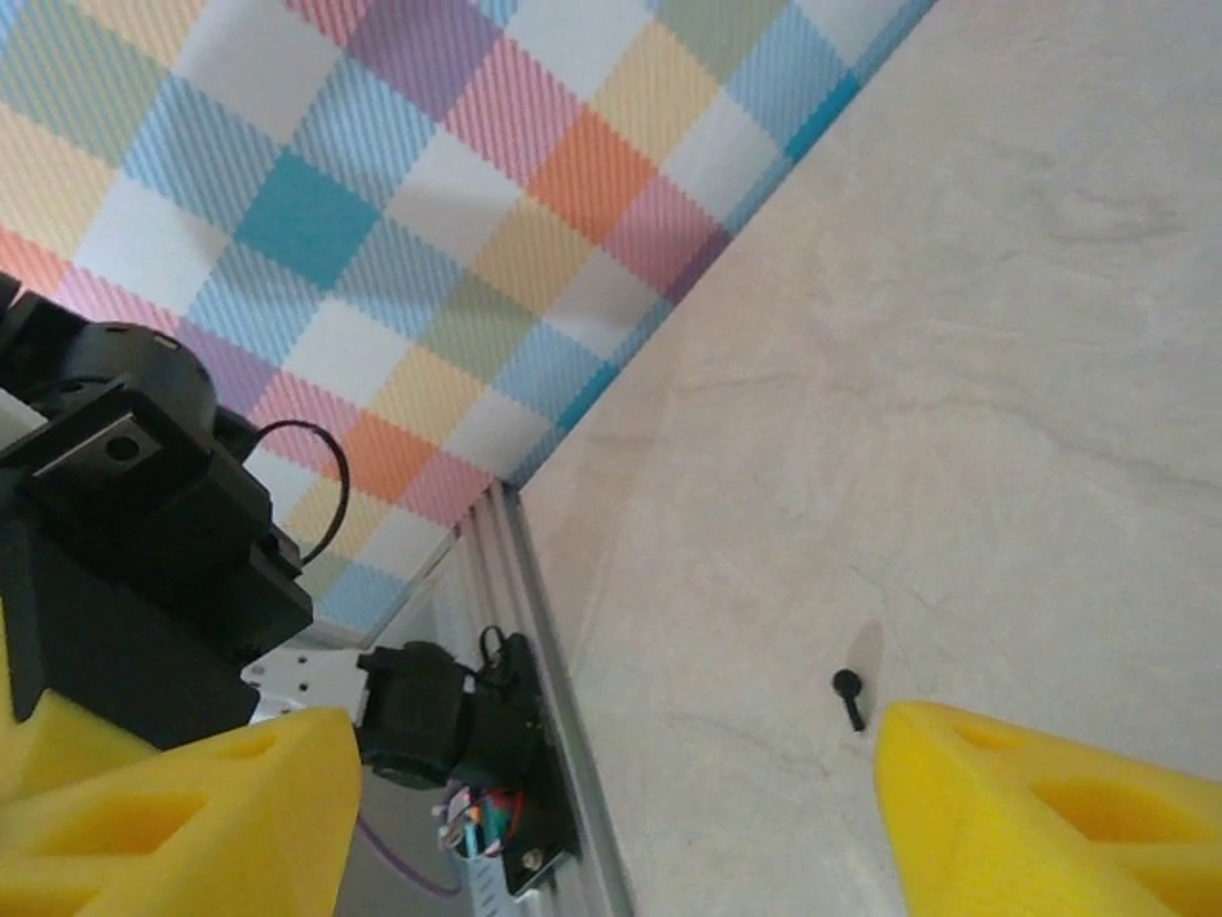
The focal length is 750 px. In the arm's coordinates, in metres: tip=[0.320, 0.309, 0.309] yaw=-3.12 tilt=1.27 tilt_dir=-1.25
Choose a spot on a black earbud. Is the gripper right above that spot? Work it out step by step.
Black earbud: at (848, 690)
Going straight down, the gripper lands: below the image
Offset right in the image ≈ -0.110 m
Offset up in the image ≈ 0.124 m
Image right, in the arm's axes = (cos(yaw), sin(yaw)) = (cos(-3.12), sin(-3.12)) = (-1.000, -0.022)
Image up, in the arm's axes = (-sin(yaw), cos(yaw)) = (0.022, -1.000)
Move = offset right * image right + offset up * image up = -0.110 * (-1.000, -0.022) + 0.124 * (0.022, -1.000) = (0.113, -0.122) m
Goal = tip + move = (0.320, 0.309) + (0.113, -0.122) = (0.433, 0.187) m
Length of the move = sqrt(0.113^2 + (-0.122)^2) = 0.166 m
Lined up (within 0.02 m)? 0.166 >= 0.02, so no
